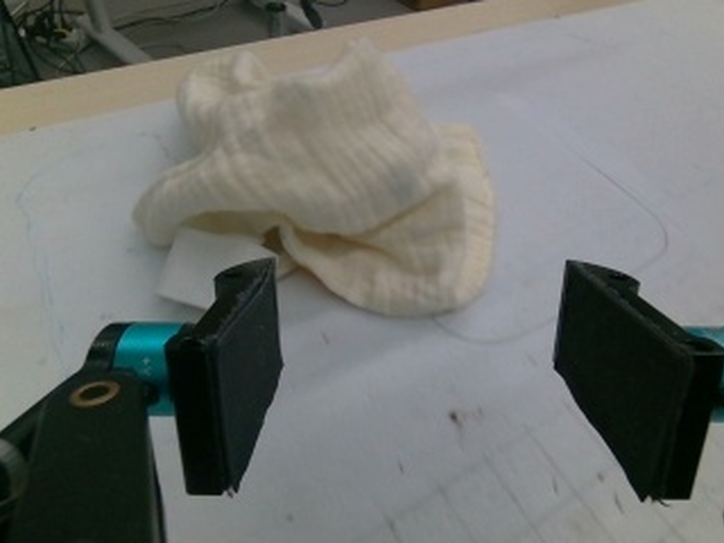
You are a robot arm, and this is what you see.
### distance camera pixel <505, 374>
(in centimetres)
19.0 centimetres

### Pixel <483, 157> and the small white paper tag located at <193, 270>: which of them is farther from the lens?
pixel <483, 157>

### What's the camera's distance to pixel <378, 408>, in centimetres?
17.8 centimetres

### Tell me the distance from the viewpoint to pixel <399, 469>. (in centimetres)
16.4 centimetres

